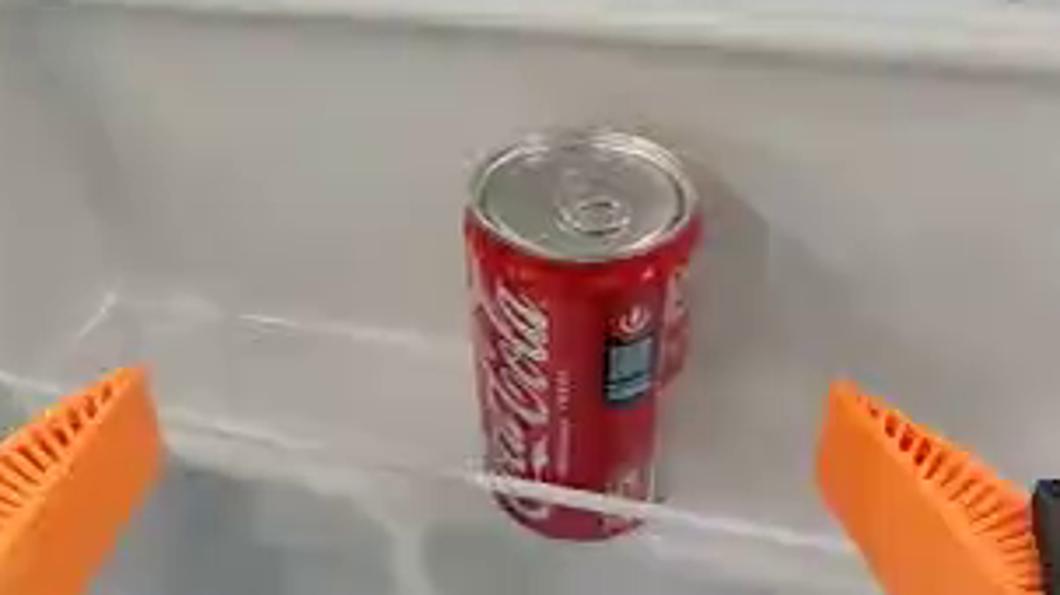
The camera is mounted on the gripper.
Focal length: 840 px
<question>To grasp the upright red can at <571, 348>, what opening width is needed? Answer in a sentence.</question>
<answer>To grasp the upright red can at <571, 348>, the gripper must open about 5.0 centimeters.</answer>
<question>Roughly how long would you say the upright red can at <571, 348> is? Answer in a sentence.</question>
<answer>At its longest, the upright red can at <571, 348> measures roughly 9.2 centimeters.</answer>
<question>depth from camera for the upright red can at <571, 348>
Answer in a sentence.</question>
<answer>Looking through the camera, the upright red can at <571, 348> is about 19.0 centimeters away.</answer>
